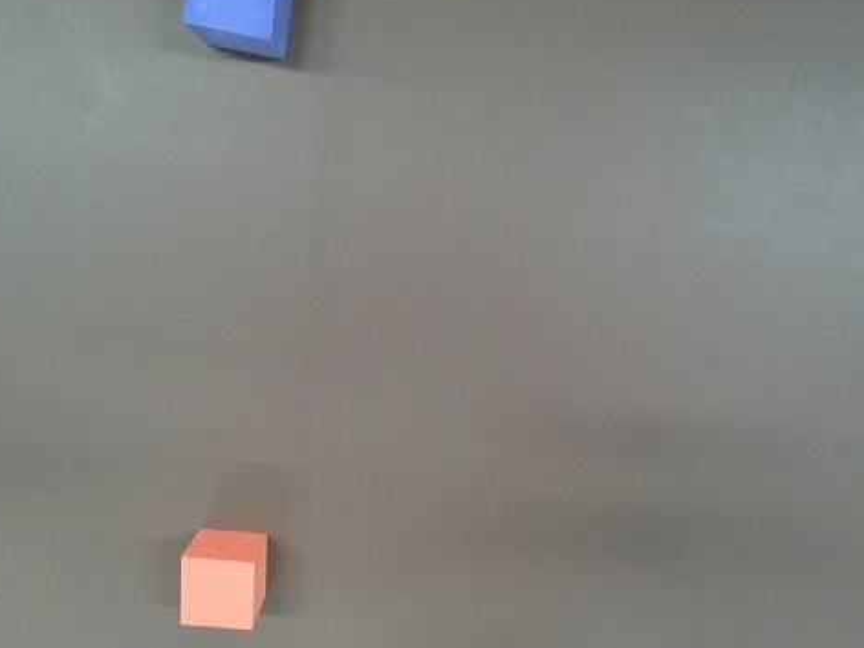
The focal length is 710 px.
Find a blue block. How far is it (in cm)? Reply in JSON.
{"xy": [238, 11], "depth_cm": 47.1}
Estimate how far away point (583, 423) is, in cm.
61.5
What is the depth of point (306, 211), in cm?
56.3
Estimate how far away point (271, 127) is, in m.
0.546
